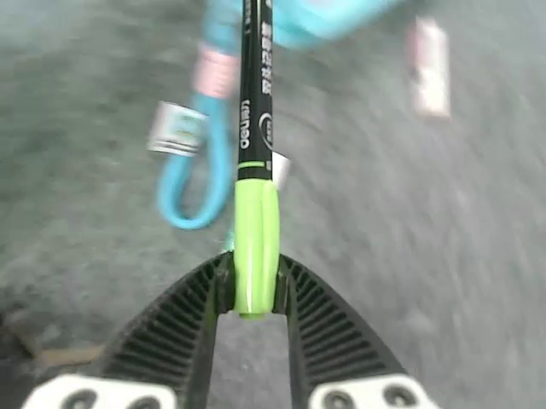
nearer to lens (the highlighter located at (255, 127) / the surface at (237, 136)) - The highlighter located at (255, 127)
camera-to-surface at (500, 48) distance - 30.4 centimeters
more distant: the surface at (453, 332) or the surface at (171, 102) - The surface at (453, 332)
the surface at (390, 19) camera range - 28.1 centimeters
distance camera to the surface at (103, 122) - 24.1 centimeters
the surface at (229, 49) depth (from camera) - 25.5 centimeters
